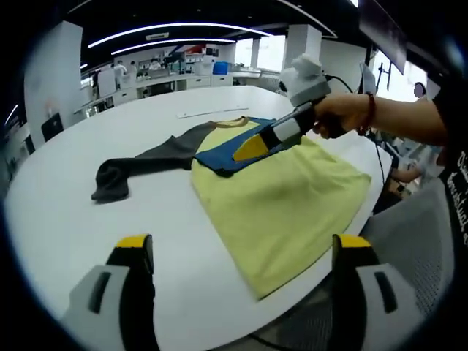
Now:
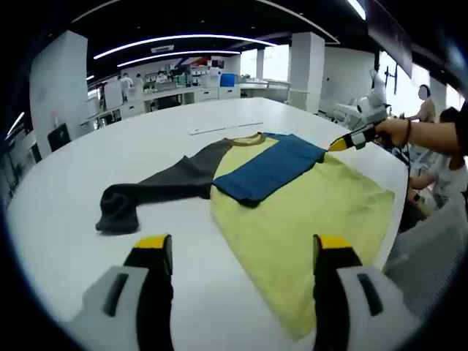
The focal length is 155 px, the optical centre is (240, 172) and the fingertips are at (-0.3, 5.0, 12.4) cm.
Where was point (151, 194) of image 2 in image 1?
[141, 167]
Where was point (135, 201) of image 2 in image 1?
[127, 173]
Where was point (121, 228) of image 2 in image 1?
[114, 196]
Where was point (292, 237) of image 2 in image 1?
[262, 203]
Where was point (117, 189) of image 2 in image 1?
[111, 163]
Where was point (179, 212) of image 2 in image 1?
[164, 181]
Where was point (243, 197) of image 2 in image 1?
[219, 168]
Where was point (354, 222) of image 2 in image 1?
[326, 197]
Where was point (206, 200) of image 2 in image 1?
[187, 171]
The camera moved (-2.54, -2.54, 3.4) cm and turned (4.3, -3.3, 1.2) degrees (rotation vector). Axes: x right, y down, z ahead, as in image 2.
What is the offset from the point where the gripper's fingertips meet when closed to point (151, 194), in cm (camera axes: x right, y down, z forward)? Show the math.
Same point in image 1: (141, 167)
Lens distortion: too large to triangulate
Depth by eye ≈ 24.2 cm
Right of the camera ≈ -15.9 cm
Down from the camera ≈ 4.0 cm
From the fingertips = (right, down, depth) − fingertips = (-15.9, 4.0, 24.2) − (-0.3, 5.0, 12.4) = (-15.6, -1.0, 11.8) cm
Is that point where the fingertips would close? no
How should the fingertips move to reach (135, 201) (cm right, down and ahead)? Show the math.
Same point in image 1: (127, 173)
Lens distortion: too large to triangulate
Depth by eye ≈ 22.8 cm
Right of the camera ≈ -18.9 cm
Down from the camera ≈ 5.2 cm
From the fingertips = (right, down, depth) − fingertips = (-18.9, 5.2, 22.8) − (-0.3, 5.0, 12.4) = (-18.6, 0.2, 10.4) cm
Is that point where the fingertips would close? no
